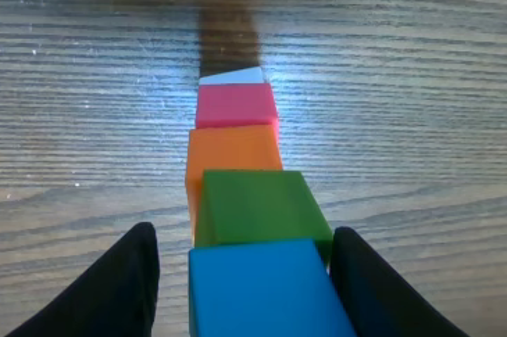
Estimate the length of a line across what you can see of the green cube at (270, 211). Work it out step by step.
Real size ≈ 2.7 cm
Endpoints: (200, 203), (324, 218)
Size in the image = sqrt((324 - 200)^2 + (218 - 203)^2) = 125 px
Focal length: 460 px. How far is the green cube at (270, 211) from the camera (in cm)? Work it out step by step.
Depth = focal length * real size / size in the image = 460 * 2.7 / 125 = 9.9 cm
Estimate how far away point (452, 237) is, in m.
0.24
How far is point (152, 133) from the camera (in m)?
0.20
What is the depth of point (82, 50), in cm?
18.0
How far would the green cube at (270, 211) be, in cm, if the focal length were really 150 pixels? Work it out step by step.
Depth = focal length * real size / size in the image = 150 * 2.7 / 125 = 3.2 cm
